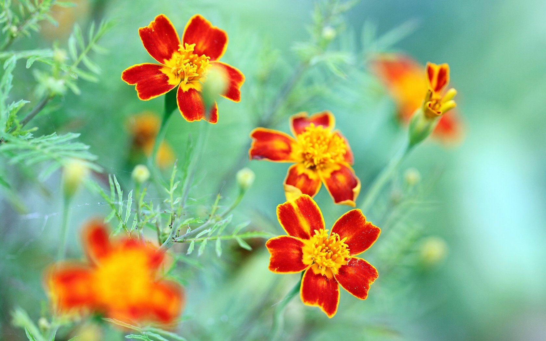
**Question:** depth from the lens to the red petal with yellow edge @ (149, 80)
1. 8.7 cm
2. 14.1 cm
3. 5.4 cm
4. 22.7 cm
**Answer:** 2.

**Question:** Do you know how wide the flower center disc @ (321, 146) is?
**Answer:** 1.0 cm

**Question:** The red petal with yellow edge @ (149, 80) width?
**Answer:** 0.7 cm

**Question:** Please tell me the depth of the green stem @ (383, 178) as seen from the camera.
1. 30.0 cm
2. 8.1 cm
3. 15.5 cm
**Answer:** 3.

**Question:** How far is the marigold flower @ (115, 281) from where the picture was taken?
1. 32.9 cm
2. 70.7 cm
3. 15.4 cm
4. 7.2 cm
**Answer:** 3.

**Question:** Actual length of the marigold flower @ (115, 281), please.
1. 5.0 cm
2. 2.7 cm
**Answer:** 2.

